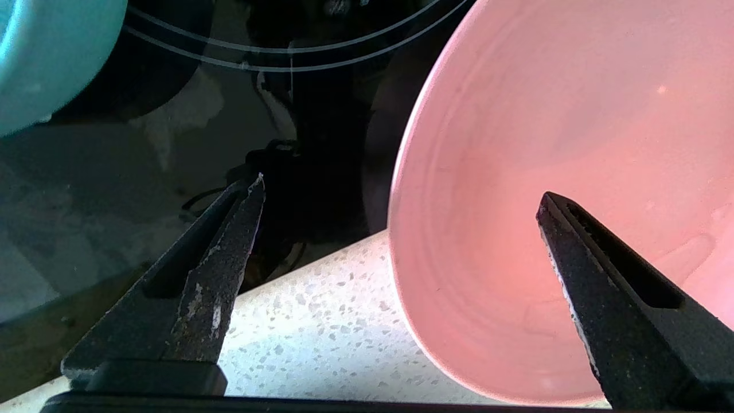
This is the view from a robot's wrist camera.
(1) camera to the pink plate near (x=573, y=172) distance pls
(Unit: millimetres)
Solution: It's 152 mm away.
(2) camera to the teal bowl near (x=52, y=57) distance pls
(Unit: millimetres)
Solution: It's 80 mm away.
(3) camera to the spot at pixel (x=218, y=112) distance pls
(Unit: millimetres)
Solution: It's 122 mm away.
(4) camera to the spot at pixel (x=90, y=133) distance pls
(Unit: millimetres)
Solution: It's 117 mm away.
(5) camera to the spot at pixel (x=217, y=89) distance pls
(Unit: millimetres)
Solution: It's 120 mm away.
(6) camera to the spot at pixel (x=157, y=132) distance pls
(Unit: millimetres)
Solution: It's 121 mm away.
